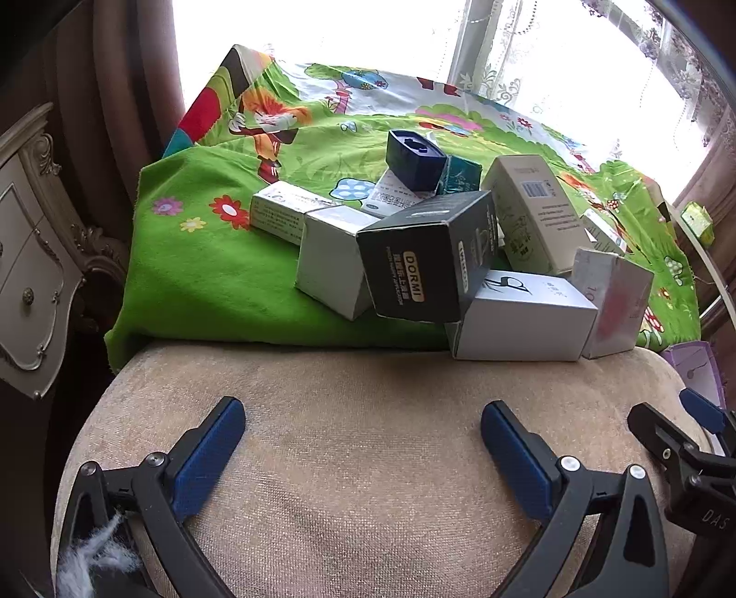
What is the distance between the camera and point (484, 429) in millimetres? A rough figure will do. That's 96 mm.
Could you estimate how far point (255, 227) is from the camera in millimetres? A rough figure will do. Depth: 177 mm.
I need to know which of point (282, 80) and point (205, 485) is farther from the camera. Probably point (282, 80).
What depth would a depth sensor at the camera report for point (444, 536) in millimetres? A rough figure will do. The camera is 63 mm from point (444, 536).
